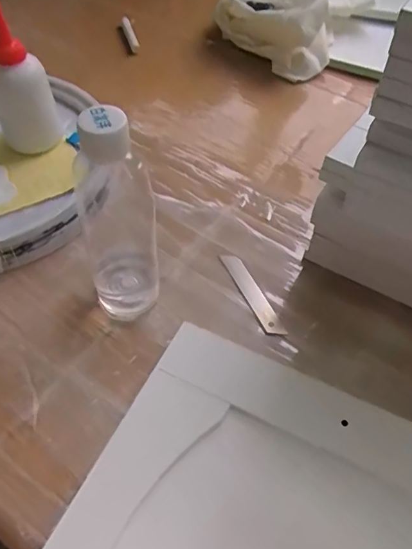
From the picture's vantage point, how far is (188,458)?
0.36 meters

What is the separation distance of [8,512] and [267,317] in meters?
0.25

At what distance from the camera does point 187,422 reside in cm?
37.3

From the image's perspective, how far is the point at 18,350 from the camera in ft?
1.35

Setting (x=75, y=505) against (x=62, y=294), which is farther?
(x=62, y=294)

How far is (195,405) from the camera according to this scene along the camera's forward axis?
1.248 ft

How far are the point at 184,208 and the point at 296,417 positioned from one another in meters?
0.24

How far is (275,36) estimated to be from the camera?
2.206ft

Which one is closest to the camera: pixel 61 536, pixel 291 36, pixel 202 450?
pixel 61 536

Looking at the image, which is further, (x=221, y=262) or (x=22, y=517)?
(x=221, y=262)

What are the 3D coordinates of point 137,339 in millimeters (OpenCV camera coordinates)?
(-59, 56, 429)

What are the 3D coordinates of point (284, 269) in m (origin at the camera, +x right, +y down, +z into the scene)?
(0.076, -0.005, 0.482)

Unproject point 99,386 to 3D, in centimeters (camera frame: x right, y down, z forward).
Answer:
(-8.6, 9.1, 40.1)

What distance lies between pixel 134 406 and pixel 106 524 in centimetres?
8.1

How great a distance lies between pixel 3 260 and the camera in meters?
0.46

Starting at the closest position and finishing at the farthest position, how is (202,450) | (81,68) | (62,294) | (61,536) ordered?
(61,536), (202,450), (62,294), (81,68)

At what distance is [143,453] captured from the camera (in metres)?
0.36

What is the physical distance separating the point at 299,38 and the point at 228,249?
0.34m

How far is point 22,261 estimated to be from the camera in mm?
468

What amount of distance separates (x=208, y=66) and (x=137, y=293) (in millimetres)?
413

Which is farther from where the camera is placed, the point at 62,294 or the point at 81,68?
the point at 81,68

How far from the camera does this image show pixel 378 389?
0.42 m

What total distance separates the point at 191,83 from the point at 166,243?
0.29m
